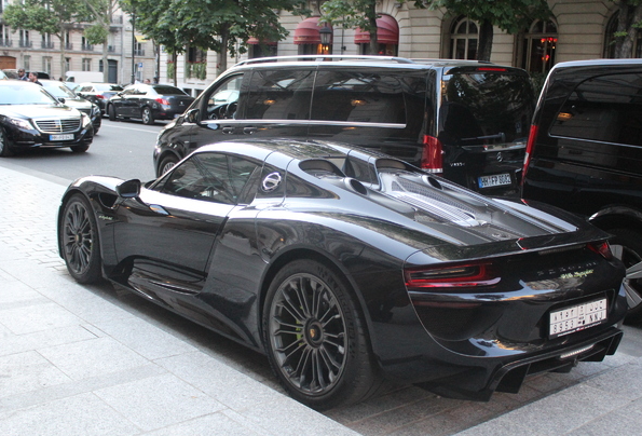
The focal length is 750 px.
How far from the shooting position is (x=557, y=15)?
88.0 ft

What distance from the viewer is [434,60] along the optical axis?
7.67m

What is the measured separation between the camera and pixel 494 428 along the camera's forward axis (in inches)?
133

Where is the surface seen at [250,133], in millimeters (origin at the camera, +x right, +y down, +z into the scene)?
(-872, -1053, 9302)

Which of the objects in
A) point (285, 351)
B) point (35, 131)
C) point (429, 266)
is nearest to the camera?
point (429, 266)

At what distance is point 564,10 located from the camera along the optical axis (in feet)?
87.1

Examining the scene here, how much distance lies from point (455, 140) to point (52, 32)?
72390mm

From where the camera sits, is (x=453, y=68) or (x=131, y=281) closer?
(x=131, y=281)

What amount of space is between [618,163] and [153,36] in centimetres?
3490

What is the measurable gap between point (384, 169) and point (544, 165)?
218 cm

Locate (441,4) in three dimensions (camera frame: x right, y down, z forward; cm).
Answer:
(329, -580, 2031)

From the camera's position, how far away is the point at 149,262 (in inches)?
198

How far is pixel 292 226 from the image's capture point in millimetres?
3861

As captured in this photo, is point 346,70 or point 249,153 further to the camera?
point 346,70

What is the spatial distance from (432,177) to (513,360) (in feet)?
5.48

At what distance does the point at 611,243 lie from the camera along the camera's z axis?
571 centimetres

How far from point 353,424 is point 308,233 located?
96 cm

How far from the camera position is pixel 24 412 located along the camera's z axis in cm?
330

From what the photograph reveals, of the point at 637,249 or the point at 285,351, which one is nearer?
the point at 285,351

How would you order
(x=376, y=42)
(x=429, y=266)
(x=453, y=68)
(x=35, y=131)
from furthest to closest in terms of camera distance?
1. (x=376, y=42)
2. (x=35, y=131)
3. (x=453, y=68)
4. (x=429, y=266)

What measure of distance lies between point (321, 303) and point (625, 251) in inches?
121

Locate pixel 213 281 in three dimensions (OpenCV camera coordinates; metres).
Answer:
(-0.63, 0.37, 4.36)

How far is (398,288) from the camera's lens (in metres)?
3.30
